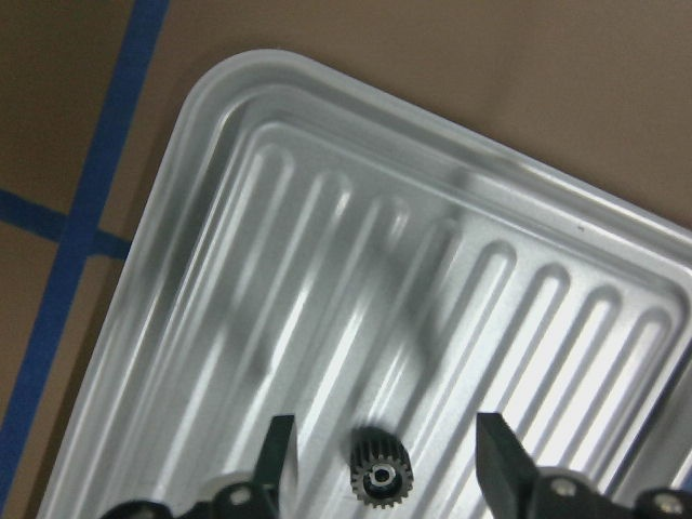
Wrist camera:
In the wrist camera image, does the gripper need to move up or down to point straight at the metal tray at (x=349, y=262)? up
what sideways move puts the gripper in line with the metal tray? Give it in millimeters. 12 to the left
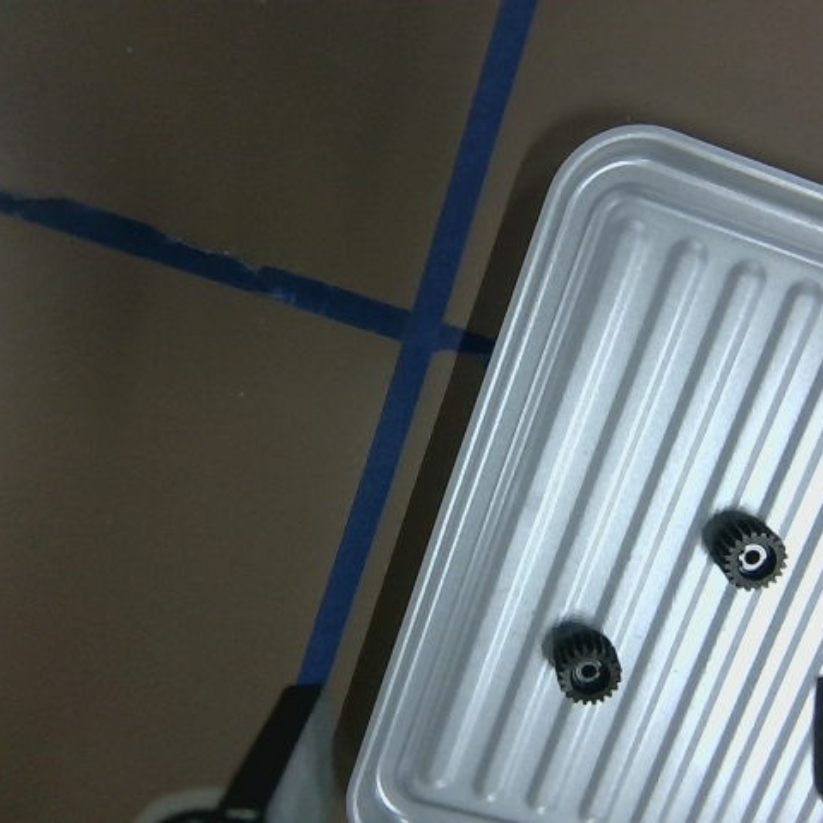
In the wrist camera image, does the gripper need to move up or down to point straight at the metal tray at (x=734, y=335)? up
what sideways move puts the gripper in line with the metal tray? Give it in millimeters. 60 to the right
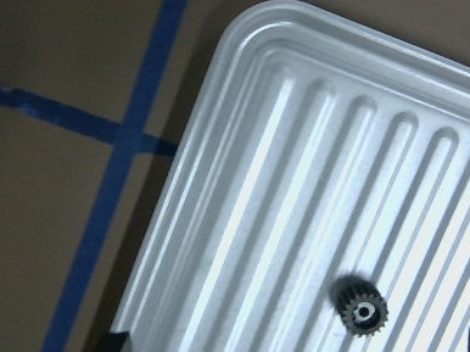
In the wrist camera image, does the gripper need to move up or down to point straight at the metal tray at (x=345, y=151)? up
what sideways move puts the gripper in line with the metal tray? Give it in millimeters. 27 to the right
